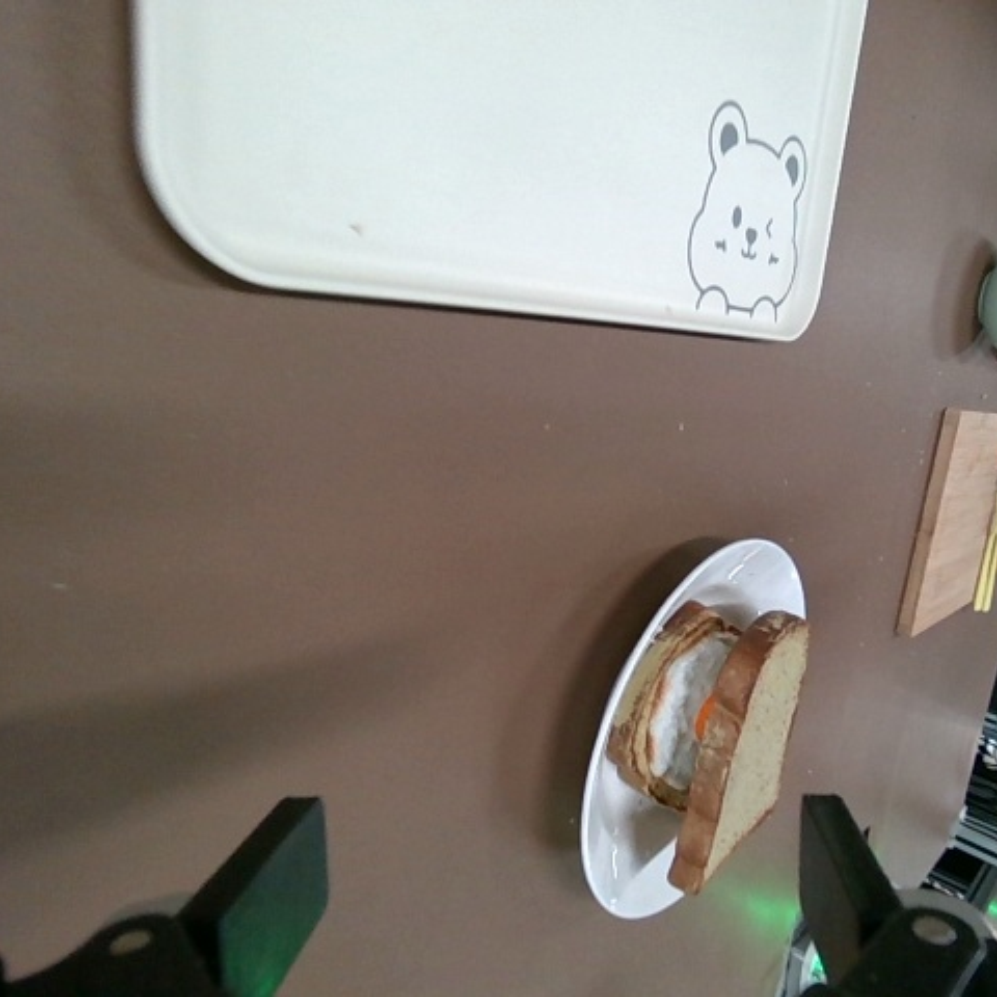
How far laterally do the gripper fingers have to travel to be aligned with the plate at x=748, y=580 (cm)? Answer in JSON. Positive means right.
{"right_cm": 8.8}

